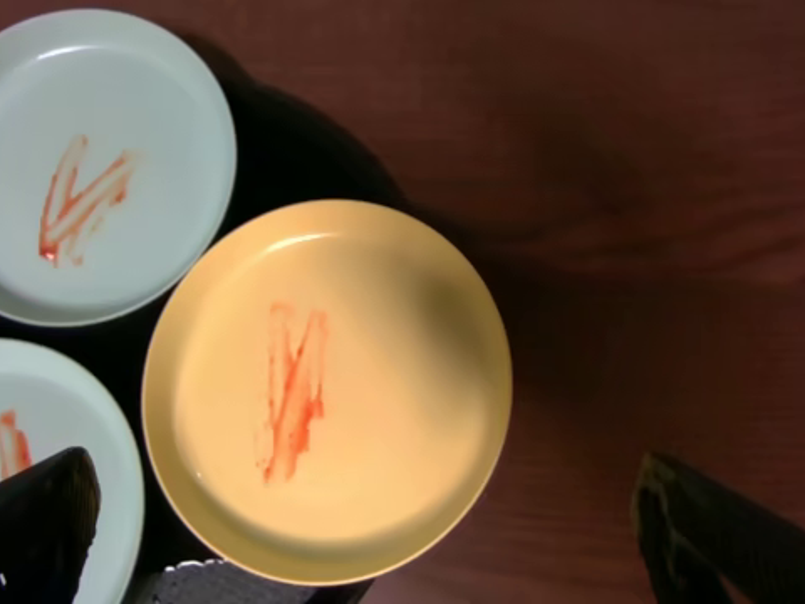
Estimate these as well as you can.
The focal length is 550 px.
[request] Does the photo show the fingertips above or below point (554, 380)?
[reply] below
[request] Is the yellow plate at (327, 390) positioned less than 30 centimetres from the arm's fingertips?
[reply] yes
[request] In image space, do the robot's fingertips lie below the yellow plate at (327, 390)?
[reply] yes
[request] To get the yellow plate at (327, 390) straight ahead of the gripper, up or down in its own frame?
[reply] down
